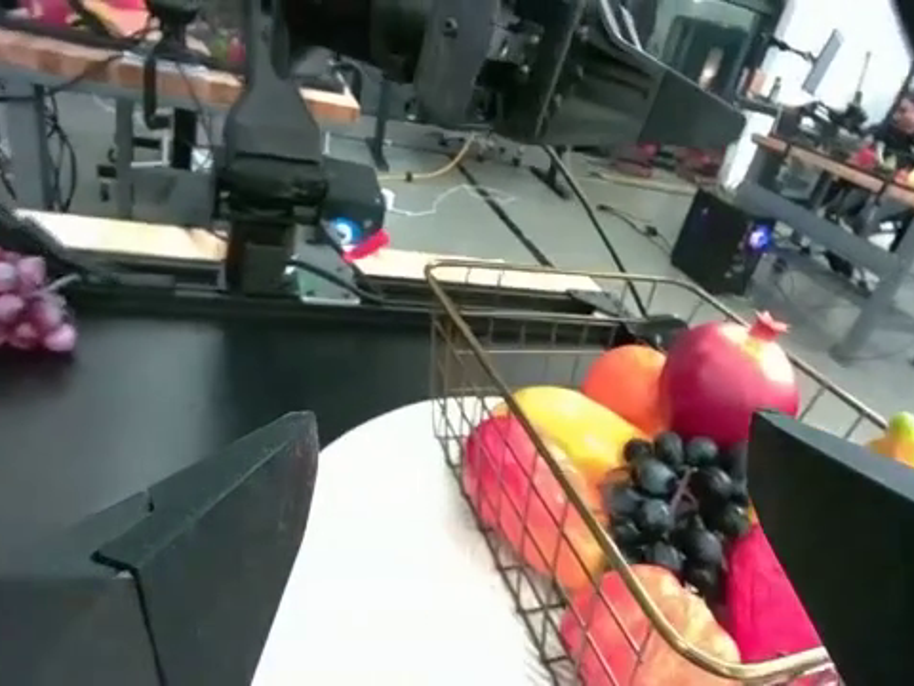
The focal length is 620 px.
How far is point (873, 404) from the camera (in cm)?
255.0
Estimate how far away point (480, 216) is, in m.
3.567
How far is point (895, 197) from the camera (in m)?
2.640
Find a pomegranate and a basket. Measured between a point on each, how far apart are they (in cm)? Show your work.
Pomegranate: at (728, 370), depth: about 34.2 cm
Basket: at (509, 345), depth: about 58.1 cm
Offset in the image plane: about 11.3 cm
Depth offset = 58.1 - 34.2 = 23.9 cm
Total distance = sqrt(offset in the image plane^2 + depth offset^2) = sqrt(11.3^2 + 23.9^2) = 26.4 cm
